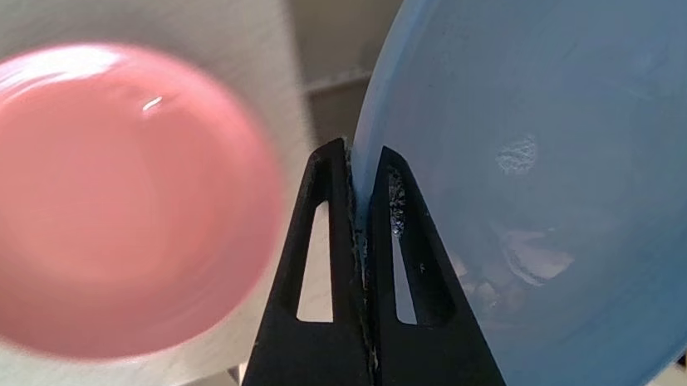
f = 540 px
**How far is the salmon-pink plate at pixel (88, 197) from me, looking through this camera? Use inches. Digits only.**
11.9

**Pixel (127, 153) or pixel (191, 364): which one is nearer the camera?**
pixel (127, 153)

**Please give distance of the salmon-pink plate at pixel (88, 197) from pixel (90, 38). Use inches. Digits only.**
3.6

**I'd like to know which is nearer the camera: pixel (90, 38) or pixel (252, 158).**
pixel (90, 38)

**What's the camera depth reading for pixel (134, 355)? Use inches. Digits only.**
12.3

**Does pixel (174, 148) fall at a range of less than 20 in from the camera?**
Yes.

